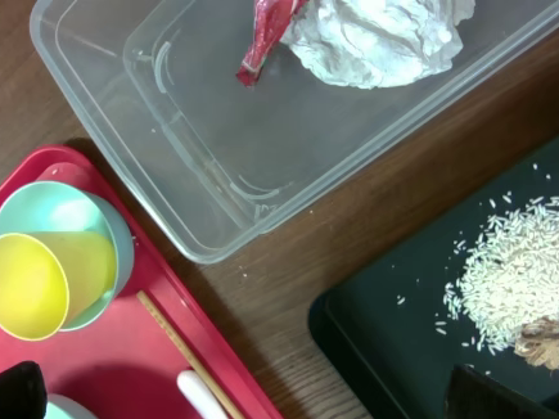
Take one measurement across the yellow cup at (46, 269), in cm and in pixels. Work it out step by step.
True span ≈ 7.1 cm
Edges: (46, 233), (46, 337)
Span in the image = 337 - 233 = 104 px
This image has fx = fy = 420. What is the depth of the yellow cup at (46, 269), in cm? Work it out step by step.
Distance from the camera = focal length * true span / span in the image = 420 * 7.1 / 104 = 28.7 cm
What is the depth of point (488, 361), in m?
0.296
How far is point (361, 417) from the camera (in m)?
0.327
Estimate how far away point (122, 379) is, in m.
0.380
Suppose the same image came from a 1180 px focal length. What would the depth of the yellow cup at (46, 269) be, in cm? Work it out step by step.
Distance from the camera = focal length * true span / span in the image = 1180 * 7.1 / 104 = 80.6 cm
